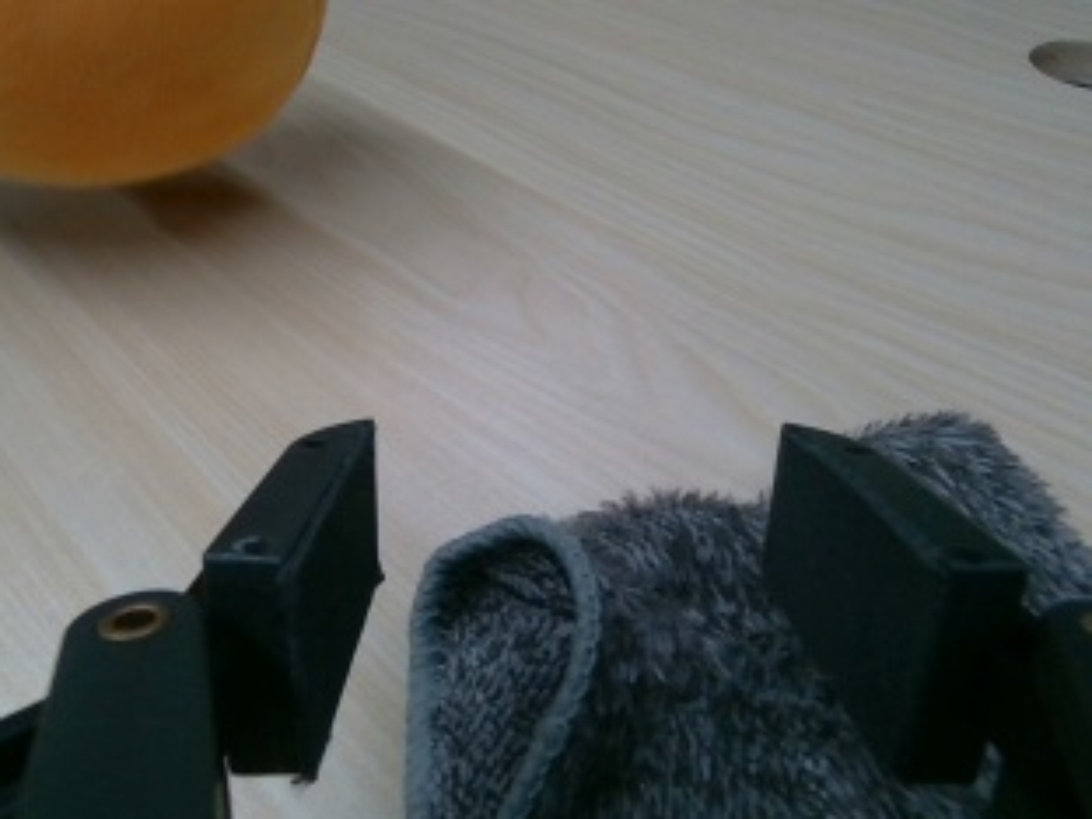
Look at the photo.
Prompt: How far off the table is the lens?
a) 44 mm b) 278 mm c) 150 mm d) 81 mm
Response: c

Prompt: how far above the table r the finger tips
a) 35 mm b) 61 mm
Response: b

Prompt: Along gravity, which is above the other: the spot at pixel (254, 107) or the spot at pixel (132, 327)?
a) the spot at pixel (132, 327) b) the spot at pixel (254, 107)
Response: b

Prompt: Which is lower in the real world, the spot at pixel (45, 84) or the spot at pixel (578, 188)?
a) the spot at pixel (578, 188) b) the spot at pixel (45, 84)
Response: a

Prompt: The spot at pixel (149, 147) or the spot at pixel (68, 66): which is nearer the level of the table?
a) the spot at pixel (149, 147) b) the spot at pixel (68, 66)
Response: a

